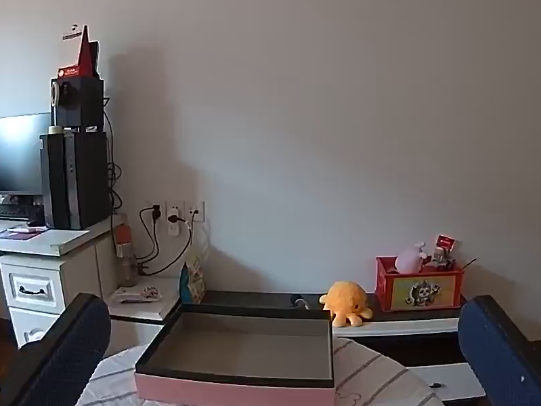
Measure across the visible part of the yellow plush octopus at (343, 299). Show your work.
Real span ≈ 18.6 cm
Edge pixels: (334, 282), (358, 326)
Apparent span = √((358 - 334)² + (326 - 282)²) = 50 px
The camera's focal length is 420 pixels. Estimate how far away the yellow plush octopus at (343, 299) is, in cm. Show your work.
Depth = focal length × real span / apparent span = 420 × 18.6 / 50 = 156.2 cm
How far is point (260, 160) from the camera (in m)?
1.731
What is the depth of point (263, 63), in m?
1.697
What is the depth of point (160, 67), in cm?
172.1
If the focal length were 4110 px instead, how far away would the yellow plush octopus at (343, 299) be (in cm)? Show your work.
Depth = focal length × real span / apparent span = 4110 × 18.6 / 50 = 1528.9 cm
